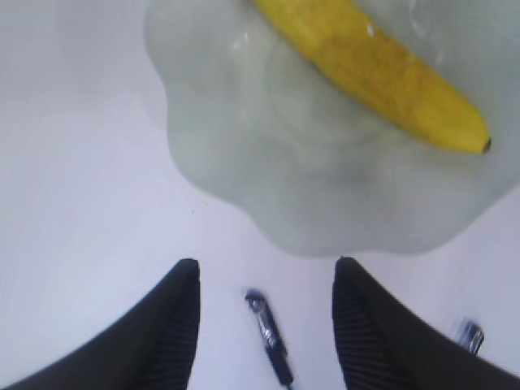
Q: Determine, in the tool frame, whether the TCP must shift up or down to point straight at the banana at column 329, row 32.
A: Up.
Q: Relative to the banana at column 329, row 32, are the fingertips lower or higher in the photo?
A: Lower.
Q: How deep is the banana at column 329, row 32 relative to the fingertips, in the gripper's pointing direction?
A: Approx. 13.8 centimetres.
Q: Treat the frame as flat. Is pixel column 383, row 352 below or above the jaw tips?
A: Below.
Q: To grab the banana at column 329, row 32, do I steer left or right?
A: Right.
